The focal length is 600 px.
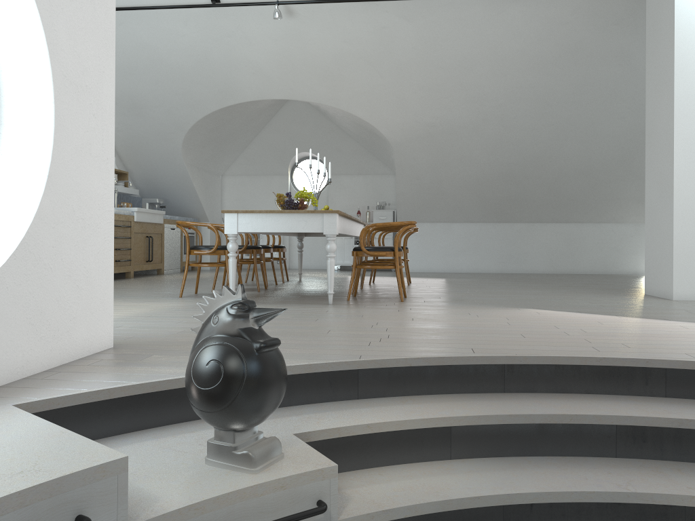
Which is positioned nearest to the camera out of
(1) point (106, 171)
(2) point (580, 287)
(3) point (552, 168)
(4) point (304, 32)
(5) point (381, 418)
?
(5) point (381, 418)

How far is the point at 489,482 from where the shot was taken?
2186 millimetres

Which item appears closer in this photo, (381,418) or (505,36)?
(381,418)

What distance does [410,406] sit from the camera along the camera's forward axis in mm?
2569

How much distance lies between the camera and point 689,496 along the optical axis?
2.09m

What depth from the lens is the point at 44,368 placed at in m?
2.42

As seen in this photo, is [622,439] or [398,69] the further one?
[398,69]

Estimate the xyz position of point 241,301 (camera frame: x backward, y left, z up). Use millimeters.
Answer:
(-1887, 331, -185)

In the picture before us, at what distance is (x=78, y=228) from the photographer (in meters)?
2.66

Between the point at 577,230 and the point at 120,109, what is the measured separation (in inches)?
314

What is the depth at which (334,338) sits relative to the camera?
10.8 feet

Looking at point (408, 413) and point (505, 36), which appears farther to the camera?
point (505, 36)

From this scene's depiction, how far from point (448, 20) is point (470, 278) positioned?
147 inches

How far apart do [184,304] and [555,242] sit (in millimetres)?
7710

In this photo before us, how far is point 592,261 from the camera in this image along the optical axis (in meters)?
10.7

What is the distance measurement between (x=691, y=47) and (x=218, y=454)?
5.86 metres

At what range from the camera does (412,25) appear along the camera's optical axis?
7772 mm

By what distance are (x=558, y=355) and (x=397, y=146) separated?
23.0ft

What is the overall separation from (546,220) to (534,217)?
24cm

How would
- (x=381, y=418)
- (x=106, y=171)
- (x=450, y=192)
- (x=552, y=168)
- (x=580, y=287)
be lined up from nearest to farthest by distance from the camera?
1. (x=381, y=418)
2. (x=106, y=171)
3. (x=580, y=287)
4. (x=552, y=168)
5. (x=450, y=192)

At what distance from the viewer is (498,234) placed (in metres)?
10.9

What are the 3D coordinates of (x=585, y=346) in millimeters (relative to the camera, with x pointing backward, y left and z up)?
(-3063, -1211, -532)

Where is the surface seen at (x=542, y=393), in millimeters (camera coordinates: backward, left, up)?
(-2806, -910, -703)
